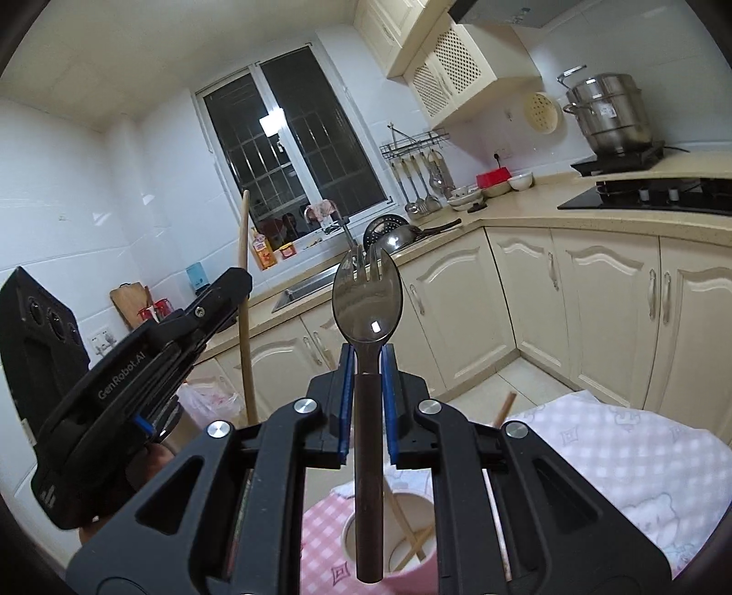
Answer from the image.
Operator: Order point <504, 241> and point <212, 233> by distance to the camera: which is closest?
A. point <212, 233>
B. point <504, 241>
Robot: B. point <504, 241>
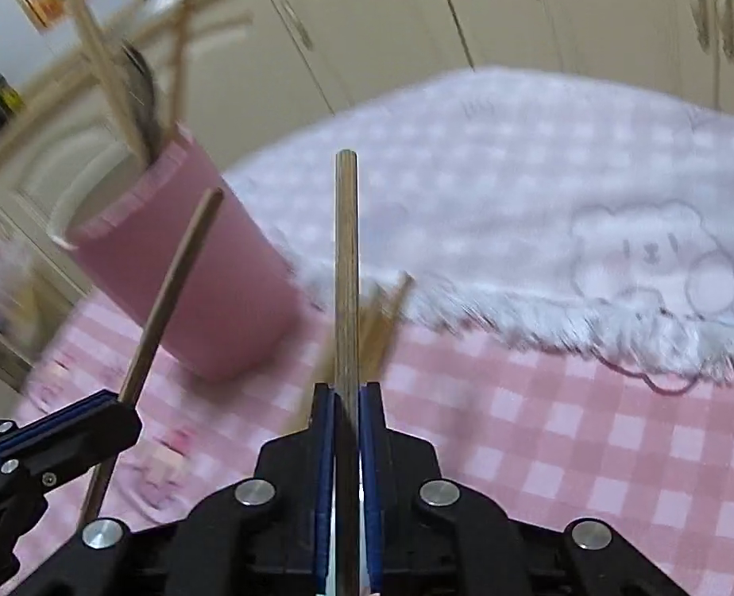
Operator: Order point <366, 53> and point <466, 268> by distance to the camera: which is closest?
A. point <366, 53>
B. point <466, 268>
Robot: B. point <466, 268>
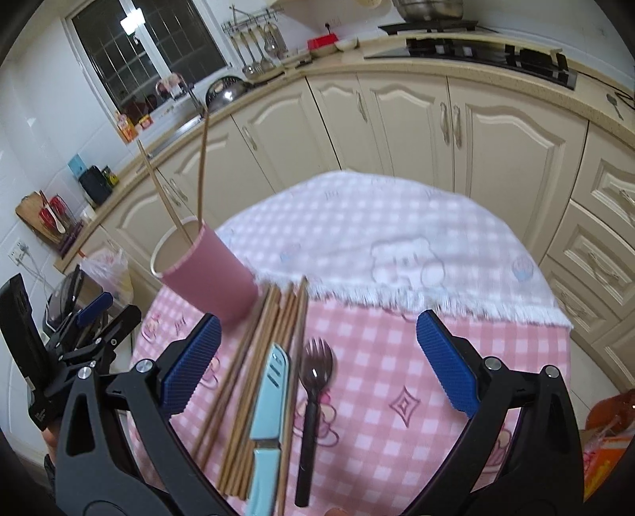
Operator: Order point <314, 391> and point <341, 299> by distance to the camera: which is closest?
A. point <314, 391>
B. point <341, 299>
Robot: A. point <314, 391>
